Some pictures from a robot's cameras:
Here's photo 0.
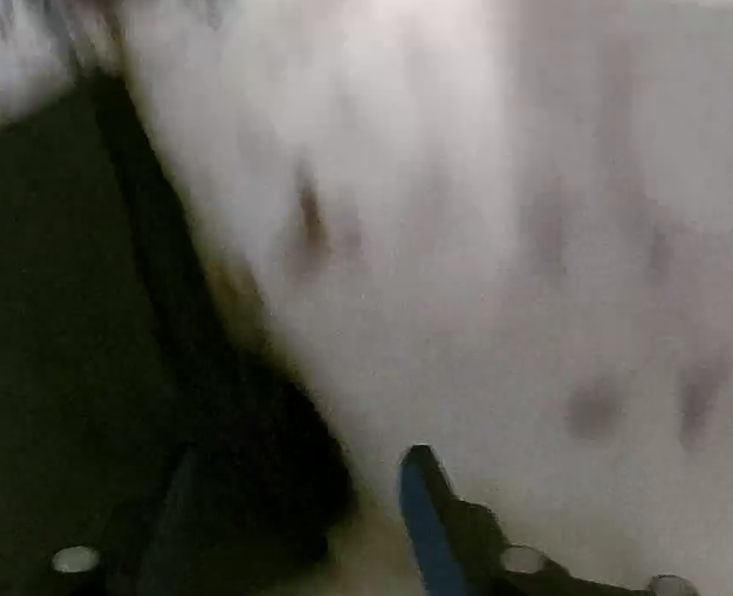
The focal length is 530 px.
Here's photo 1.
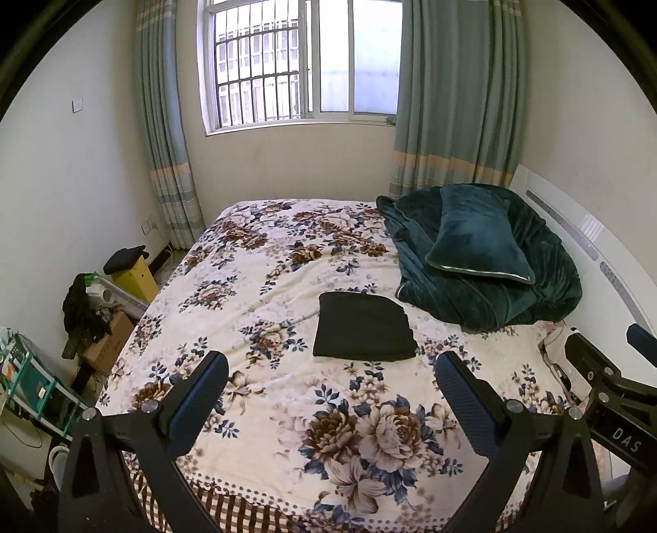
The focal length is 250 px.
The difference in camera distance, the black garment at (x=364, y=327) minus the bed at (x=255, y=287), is -143 mm.
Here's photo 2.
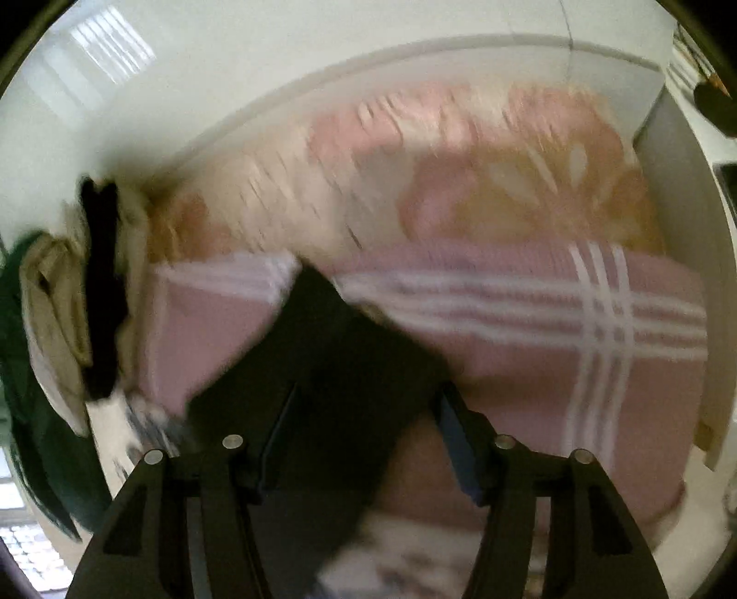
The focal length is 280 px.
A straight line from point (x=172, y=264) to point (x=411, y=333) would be 220 mm long.
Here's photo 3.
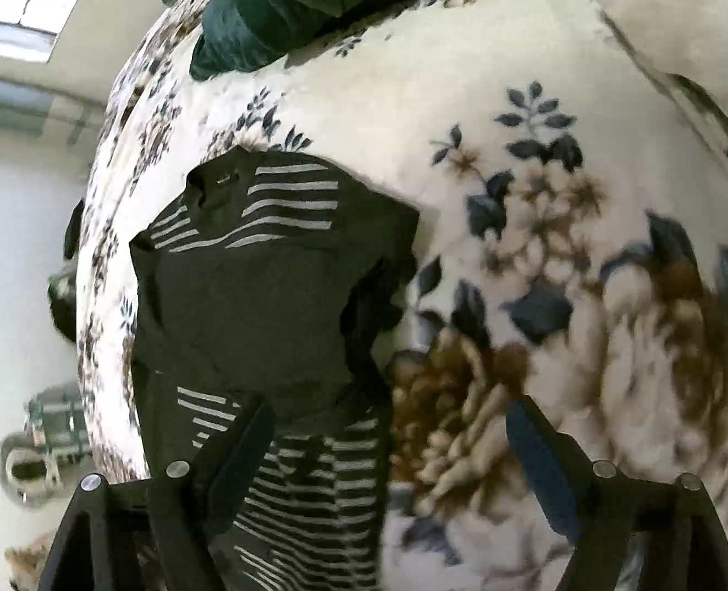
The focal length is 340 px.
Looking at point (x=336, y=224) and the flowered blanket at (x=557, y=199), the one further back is point (x=336, y=224).
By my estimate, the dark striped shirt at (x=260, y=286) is 329 mm from the camera.
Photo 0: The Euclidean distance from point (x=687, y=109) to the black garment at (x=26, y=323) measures 264 mm.
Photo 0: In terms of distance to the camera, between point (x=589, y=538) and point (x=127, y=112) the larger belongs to point (x=127, y=112).
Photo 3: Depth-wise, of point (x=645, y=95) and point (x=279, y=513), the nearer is point (x=645, y=95).
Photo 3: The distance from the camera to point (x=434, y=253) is 261 mm.
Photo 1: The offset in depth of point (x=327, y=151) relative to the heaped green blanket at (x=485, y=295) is 740 mm.
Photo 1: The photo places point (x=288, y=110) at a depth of 1483 mm.
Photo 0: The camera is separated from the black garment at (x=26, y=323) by 204 mm.
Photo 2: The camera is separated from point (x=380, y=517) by 130 mm.
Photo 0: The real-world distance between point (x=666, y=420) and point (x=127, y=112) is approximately 230 mm.
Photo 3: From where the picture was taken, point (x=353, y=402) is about 263 mm away.
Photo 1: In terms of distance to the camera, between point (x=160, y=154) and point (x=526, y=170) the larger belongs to point (x=160, y=154).
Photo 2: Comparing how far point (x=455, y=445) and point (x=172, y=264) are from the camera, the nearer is point (x=455, y=445).
